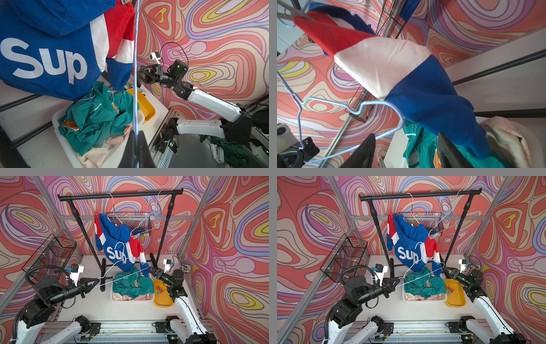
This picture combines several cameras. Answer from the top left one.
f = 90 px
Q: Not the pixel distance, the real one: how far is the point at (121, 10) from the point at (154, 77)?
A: It comes to 0.257 m.
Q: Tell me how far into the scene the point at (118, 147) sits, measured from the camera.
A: It's about 0.366 m away.
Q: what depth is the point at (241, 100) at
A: I'd estimate 0.581 m.
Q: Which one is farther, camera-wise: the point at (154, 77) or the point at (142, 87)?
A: The point at (142, 87) is more distant.
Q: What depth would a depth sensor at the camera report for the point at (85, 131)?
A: The camera is 0.365 m from the point at (85, 131).
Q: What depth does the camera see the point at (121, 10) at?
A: Somewhere near 0.270 m.
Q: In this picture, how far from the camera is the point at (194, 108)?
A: 0.752 m from the camera.
